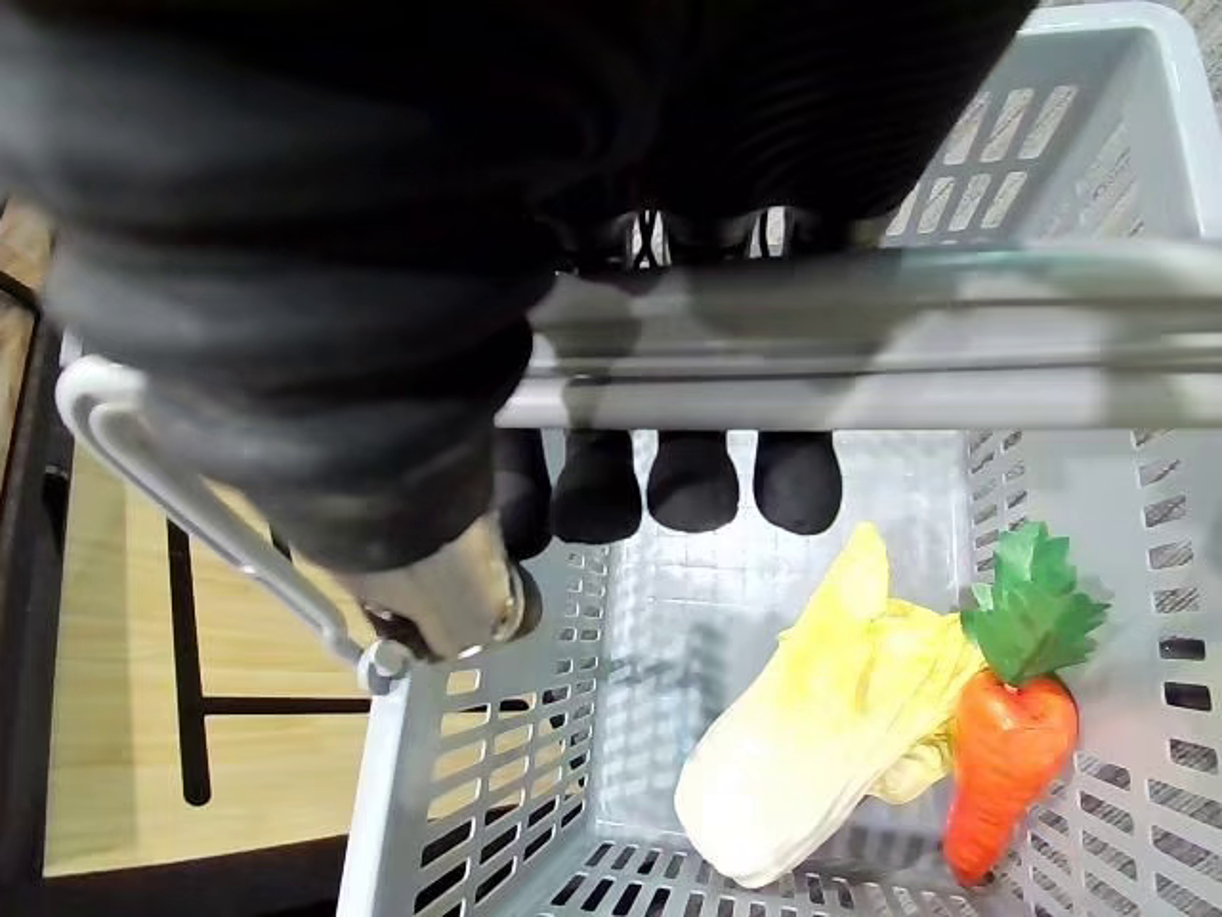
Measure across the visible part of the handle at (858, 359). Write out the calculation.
True size: about 2.5 cm
Endpoints: (858, 258), (859, 428)
Size in the image = sqrt((859 - 858)^2 + (428 - 258)^2) = 170 px
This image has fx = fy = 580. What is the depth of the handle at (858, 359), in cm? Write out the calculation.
Distance = focal length * true size / size in the image = 580 * 2.5 / 170 = 8.5 cm
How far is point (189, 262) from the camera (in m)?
0.04
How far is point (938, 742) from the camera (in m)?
0.26
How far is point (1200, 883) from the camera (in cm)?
15.7
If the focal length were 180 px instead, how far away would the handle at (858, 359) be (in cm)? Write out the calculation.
Distance = focal length * true size / size in the image = 180 * 2.5 / 170 = 2.6 cm
